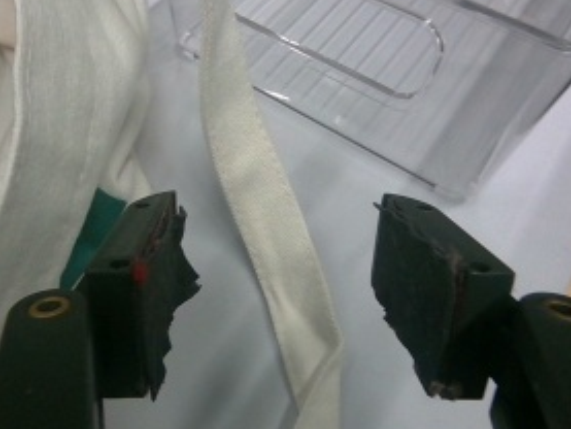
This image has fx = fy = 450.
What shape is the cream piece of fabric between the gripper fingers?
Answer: It is a long, narrow, flat strip that curves slightly.
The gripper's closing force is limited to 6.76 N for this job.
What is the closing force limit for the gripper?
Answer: The closing force limit is 6.76 N.
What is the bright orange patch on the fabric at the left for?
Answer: That patch is green, not orange.
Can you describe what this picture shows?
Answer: Two dark gripper fingers with worn pads reach over a pale surface with a cream fabric strap between them, light cloth on the left and a clear plastic container at the top right.
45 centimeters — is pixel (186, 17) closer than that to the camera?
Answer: yes
